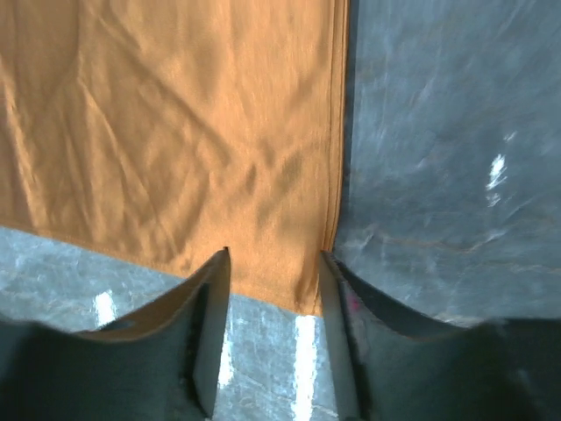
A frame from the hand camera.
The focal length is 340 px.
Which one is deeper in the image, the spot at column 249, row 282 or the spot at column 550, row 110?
The more distant is the spot at column 249, row 282.
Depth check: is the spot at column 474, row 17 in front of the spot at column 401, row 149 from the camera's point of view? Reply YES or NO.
YES
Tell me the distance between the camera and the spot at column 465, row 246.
I'd estimate 5.3 inches.
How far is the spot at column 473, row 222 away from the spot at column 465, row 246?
roughly 0.4 inches
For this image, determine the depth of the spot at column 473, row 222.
5.1 inches.
